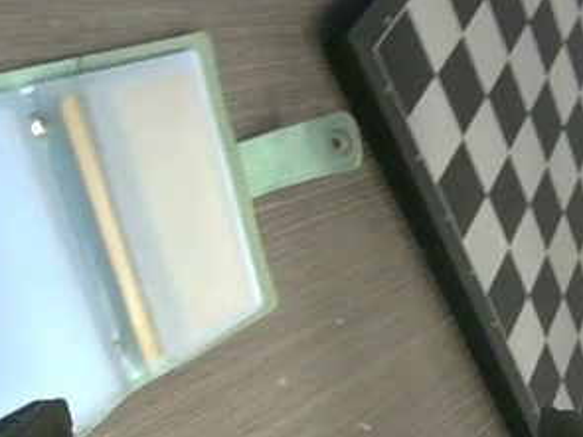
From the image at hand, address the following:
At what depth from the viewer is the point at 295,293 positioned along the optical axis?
343 millimetres

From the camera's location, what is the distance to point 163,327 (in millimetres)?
273

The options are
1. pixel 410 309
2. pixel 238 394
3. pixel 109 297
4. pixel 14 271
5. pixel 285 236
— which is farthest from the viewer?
pixel 410 309

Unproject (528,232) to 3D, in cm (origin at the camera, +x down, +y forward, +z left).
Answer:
(0.8, 47.1, -13.2)

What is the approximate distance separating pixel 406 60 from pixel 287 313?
12.5 centimetres

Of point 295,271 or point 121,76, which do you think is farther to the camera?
point 295,271

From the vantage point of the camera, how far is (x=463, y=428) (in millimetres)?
444

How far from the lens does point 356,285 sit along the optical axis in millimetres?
378

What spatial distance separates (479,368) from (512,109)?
0.14 meters

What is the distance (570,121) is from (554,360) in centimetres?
14.5

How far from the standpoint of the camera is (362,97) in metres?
0.37

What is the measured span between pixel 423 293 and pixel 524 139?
0.11 m

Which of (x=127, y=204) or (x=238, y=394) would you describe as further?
(x=238, y=394)

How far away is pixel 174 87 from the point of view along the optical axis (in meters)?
0.29

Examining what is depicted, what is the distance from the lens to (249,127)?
0.33 meters

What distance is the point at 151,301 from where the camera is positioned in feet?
0.89

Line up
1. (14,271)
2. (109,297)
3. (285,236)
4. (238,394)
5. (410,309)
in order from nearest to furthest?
(14,271) → (109,297) → (238,394) → (285,236) → (410,309)

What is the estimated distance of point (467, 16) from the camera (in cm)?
42.5

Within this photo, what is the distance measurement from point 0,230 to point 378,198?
203mm

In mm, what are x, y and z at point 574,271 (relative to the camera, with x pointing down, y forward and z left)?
(33, 521, -175)

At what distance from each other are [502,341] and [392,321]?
79mm

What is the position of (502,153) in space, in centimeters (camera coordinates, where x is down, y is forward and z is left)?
(-3.3, 44.9, -11.1)

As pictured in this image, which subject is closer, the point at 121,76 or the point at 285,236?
the point at 121,76
